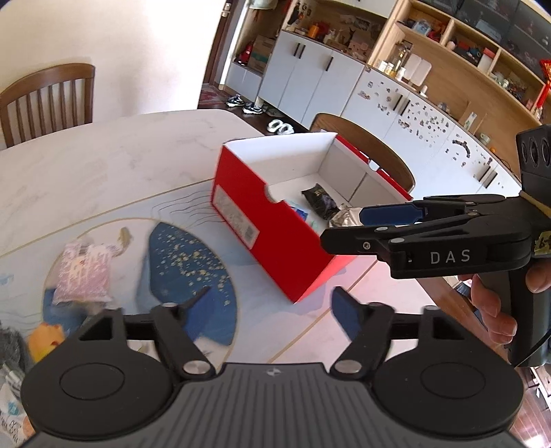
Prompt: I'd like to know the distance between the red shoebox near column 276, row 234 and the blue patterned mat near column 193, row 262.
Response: 11.3 centimeters

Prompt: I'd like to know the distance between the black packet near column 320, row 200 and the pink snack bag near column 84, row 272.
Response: 38.3 centimeters

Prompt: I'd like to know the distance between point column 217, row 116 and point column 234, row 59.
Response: 260.2 centimeters

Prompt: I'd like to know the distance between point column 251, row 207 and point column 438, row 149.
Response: 177.1 centimeters

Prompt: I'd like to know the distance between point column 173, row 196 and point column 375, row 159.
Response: 74.4 centimeters

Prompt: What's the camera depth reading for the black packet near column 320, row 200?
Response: 45.5 centimeters

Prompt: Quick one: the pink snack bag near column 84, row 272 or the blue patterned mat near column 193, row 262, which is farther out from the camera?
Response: the blue patterned mat

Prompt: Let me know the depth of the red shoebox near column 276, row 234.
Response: 31.0 centimeters

